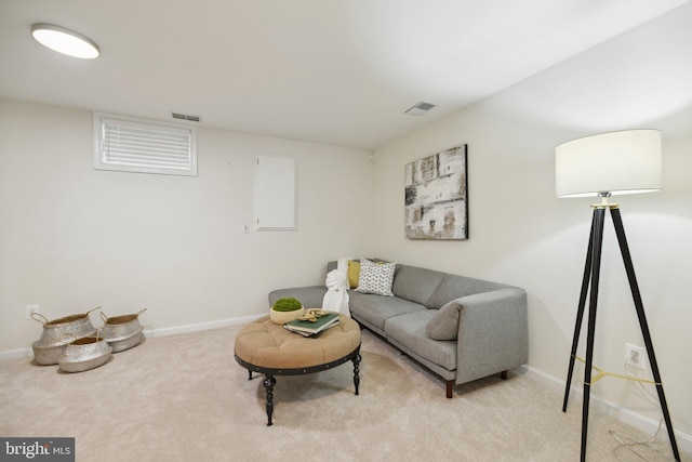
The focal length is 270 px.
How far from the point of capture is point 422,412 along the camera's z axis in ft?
5.65

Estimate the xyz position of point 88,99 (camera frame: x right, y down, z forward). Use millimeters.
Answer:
(-2355, -1205, 2467)

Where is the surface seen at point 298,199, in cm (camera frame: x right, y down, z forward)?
(-64, -43, 370)

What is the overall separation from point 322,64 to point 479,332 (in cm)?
221

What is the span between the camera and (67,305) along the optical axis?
8.70 ft

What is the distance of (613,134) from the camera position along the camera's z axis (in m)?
1.32

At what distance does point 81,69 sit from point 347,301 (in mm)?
3021

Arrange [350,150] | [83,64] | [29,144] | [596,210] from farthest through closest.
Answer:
1. [350,150]
2. [29,144]
3. [83,64]
4. [596,210]

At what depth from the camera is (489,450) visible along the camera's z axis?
1432 millimetres

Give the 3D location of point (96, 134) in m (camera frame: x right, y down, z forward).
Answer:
(-2.51, -0.97, 2.71)

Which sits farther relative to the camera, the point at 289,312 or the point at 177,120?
the point at 177,120

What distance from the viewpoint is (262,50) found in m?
1.82

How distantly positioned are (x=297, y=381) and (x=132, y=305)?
210 cm

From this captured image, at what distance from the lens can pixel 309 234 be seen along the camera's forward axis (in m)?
3.77

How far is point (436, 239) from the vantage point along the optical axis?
3016mm

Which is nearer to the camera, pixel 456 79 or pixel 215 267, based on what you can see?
pixel 456 79

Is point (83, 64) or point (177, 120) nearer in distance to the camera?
point (83, 64)

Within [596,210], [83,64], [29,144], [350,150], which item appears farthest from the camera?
[350,150]

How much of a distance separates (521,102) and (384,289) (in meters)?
2.20

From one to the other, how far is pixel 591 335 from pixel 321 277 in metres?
2.93

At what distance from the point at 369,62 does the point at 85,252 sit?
322cm

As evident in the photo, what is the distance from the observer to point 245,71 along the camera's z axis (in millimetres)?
2064

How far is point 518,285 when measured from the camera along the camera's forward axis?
2.22 metres
